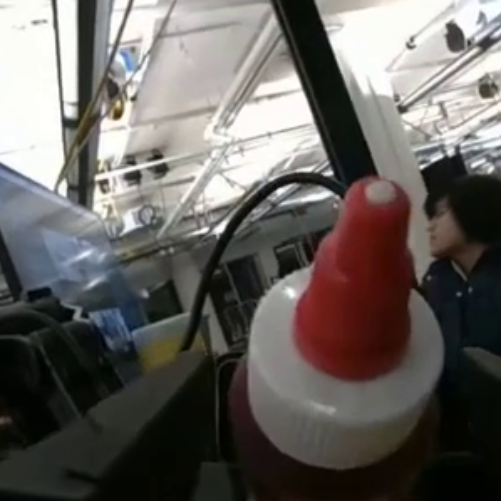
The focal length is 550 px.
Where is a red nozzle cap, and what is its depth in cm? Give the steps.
Pixel: (352, 312)
Edge pixels: (311, 275), (413, 282)
Size in pixels = √((413 − 311)² + (282 − 275)²) = 102 px
Real size ≈ 1.2 cm
Distance from the camera = focal length × real size ÷ size in pixels = 550 × 1.2 ÷ 102 = 6.5 cm
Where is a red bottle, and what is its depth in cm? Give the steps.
Pixel: (334, 409)
Edge pixels: (243, 363), (435, 384)
Size in pixels = √((435 − 243)² + (384 − 363)²) = 193 px
Real size ≈ 2.5 cm
Distance from the camera = focal length × real size ÷ size in pixels = 550 × 2.5 ÷ 193 = 7.1 cm
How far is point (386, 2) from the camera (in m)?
3.856
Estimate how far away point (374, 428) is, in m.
0.068
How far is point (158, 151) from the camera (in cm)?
487.2
